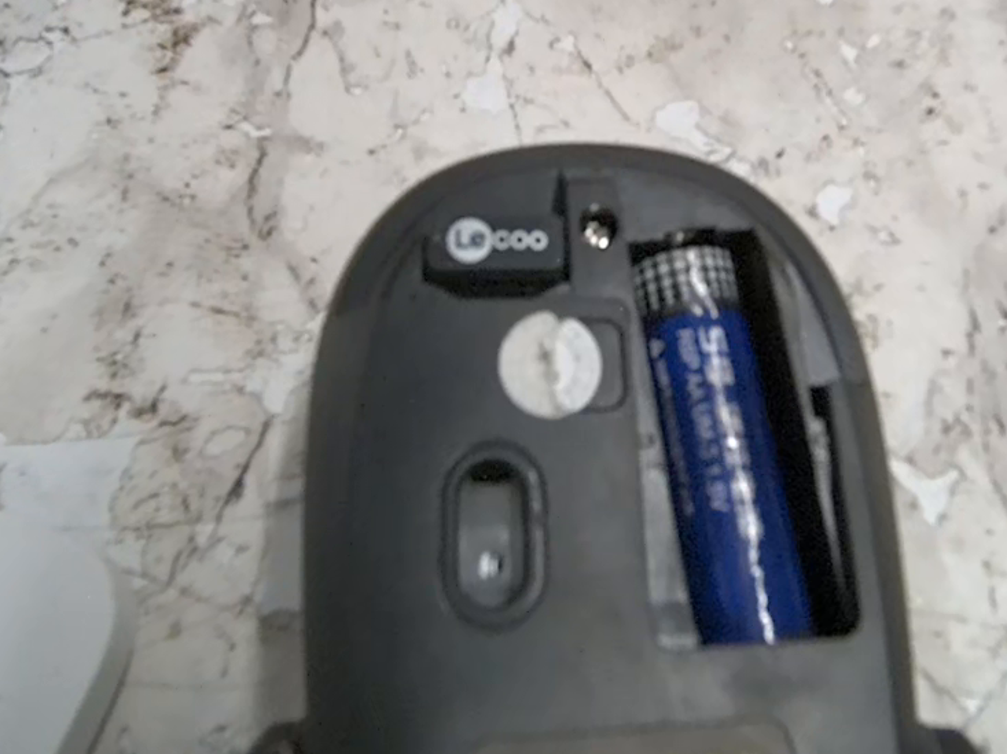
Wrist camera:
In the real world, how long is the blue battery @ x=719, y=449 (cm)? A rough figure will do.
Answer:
4 centimetres.
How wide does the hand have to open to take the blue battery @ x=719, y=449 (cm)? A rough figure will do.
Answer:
1 centimetre.
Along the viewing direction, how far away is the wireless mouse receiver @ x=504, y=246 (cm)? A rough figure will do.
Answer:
9 centimetres.
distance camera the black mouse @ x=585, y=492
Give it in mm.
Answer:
84 millimetres.
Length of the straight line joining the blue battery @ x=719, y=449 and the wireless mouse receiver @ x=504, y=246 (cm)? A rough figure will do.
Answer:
3 centimetres.
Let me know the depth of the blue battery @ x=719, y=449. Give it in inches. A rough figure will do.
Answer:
3 inches.
